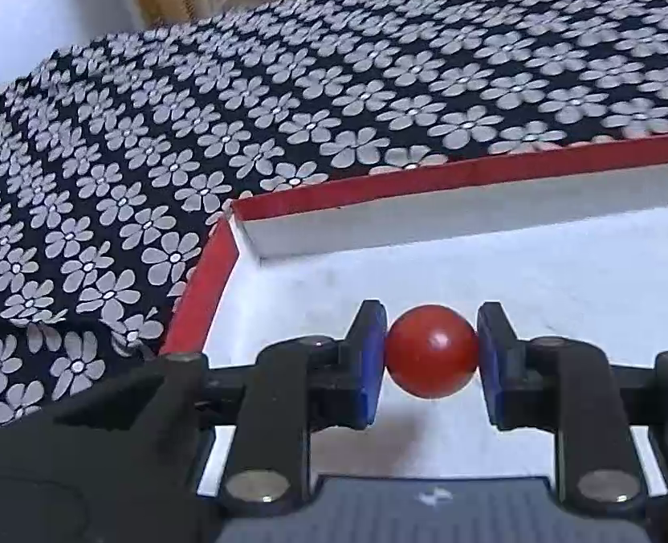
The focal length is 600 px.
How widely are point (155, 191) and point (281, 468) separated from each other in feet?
1.005

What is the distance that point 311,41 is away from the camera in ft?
1.430

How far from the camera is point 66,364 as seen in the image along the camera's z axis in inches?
10.38

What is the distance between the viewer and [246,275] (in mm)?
254

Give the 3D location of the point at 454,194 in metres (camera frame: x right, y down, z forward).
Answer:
(0.048, -0.030, 0.234)

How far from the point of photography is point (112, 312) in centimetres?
27.7

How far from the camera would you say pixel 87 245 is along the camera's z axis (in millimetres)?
331

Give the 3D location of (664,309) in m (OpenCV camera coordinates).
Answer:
(0.118, 0.018, 0.194)

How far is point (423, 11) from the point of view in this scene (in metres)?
0.434

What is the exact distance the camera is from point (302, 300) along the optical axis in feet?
0.812

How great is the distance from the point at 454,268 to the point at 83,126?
1.123 ft

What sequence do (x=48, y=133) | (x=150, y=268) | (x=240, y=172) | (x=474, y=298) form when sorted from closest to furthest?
(x=474, y=298), (x=150, y=268), (x=240, y=172), (x=48, y=133)

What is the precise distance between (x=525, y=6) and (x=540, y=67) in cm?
9.6

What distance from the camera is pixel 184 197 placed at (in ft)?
1.107

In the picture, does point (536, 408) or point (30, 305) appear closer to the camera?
point (536, 408)

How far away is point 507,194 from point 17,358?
24.9 cm

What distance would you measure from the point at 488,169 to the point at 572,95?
12.3 centimetres

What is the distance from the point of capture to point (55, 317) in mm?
278

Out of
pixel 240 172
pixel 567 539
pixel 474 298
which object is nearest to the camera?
pixel 567 539

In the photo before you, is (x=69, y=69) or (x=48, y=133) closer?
(x=48, y=133)

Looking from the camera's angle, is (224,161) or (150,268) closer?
(150,268)

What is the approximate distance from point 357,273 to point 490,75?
0.175 meters

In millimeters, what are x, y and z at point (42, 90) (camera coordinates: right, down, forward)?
(-297, -164, 527)
